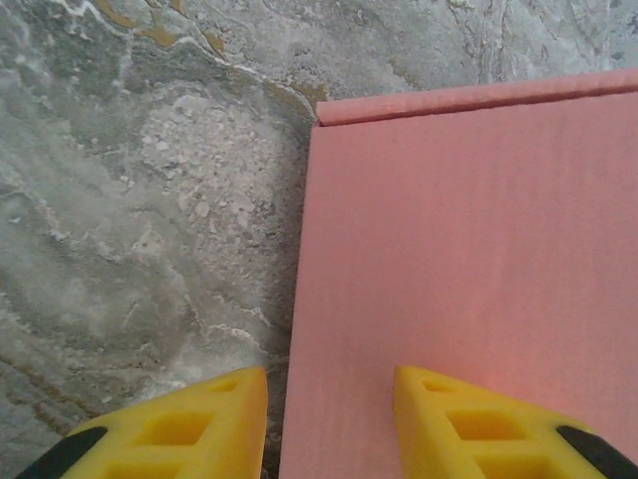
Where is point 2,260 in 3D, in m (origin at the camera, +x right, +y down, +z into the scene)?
(-0.063, 0.004, 0.079)

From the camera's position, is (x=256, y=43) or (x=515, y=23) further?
(x=515, y=23)

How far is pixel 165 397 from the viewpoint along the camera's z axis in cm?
7.4

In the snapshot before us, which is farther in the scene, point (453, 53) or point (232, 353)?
point (453, 53)

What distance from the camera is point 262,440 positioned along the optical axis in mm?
89

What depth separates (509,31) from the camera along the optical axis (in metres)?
0.248

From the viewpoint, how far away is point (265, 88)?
0.399 ft

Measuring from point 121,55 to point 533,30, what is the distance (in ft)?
0.948

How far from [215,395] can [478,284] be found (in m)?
0.063

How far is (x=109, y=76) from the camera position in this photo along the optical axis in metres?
0.092

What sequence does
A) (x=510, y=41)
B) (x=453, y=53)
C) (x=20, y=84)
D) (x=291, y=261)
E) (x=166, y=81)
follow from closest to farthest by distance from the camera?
1. (x=20, y=84)
2. (x=166, y=81)
3. (x=291, y=261)
4. (x=453, y=53)
5. (x=510, y=41)

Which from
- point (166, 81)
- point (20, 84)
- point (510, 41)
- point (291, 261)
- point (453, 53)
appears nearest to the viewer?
point (20, 84)

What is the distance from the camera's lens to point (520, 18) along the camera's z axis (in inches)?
10.21

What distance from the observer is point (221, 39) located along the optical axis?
0.111 metres

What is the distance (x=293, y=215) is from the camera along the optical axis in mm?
130

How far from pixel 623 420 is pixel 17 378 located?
125mm

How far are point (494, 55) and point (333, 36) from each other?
0.139m

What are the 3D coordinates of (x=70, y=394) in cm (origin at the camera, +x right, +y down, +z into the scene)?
(-5.5, 3.4, 8.7)

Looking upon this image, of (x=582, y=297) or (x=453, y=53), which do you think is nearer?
(x=582, y=297)

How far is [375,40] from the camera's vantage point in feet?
0.517

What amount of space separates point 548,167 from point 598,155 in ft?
0.035

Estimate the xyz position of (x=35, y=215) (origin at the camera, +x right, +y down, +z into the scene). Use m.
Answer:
(-0.059, -0.005, 0.083)
